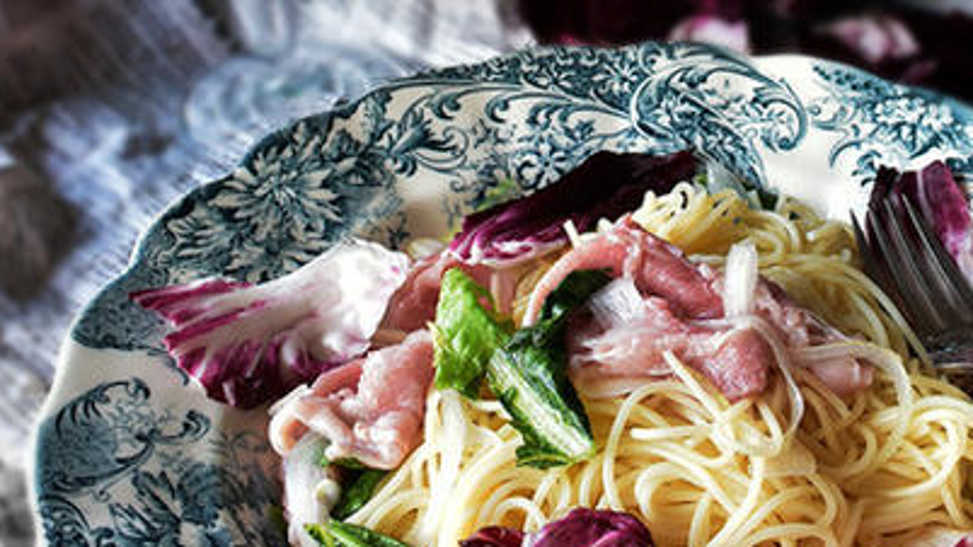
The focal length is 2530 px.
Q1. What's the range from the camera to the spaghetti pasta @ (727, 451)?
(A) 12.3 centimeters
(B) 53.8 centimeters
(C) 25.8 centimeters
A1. B

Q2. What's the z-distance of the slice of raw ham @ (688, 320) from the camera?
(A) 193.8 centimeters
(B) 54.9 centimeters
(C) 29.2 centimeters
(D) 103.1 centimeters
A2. B

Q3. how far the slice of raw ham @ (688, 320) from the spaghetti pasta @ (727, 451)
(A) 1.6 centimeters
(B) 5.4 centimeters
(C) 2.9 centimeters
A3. C

